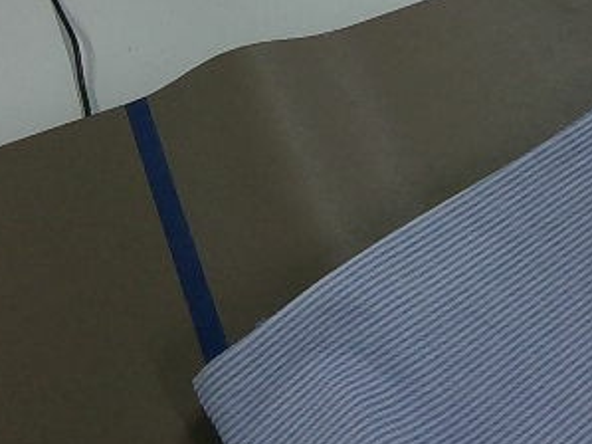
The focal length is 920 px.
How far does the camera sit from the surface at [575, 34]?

around 40.8 cm

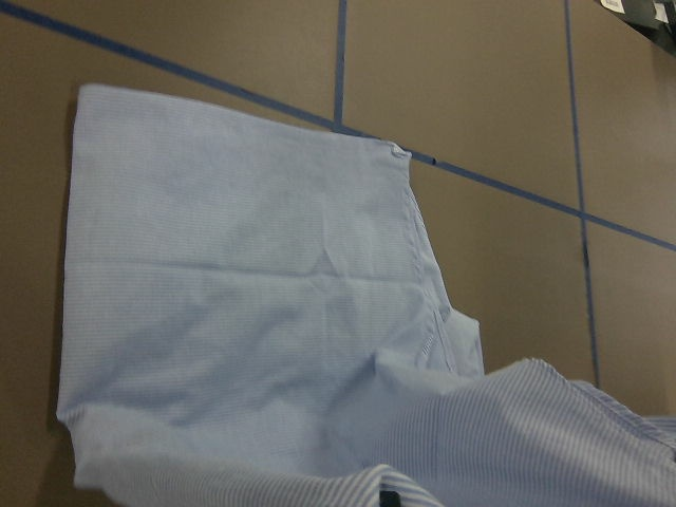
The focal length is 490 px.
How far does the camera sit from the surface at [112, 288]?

around 35.8 cm

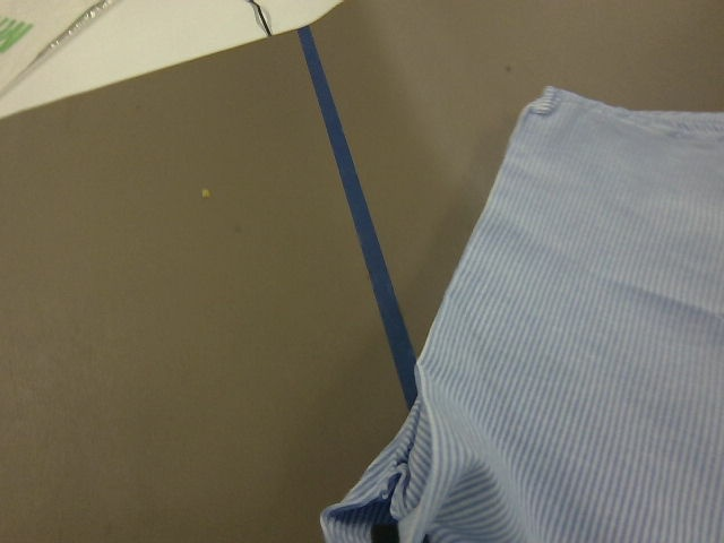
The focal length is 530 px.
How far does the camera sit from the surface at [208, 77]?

around 38.8 cm

